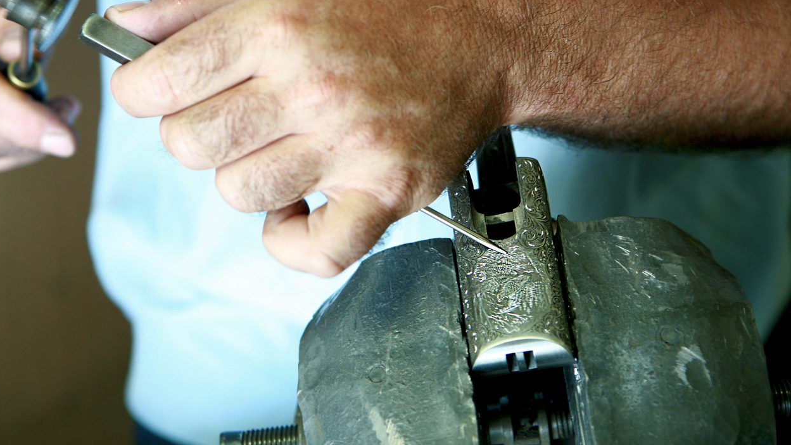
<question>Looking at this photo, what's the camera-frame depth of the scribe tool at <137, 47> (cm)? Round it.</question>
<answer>31 cm, roughly.</answer>
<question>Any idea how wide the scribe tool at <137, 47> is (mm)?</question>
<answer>About 7 mm.</answer>
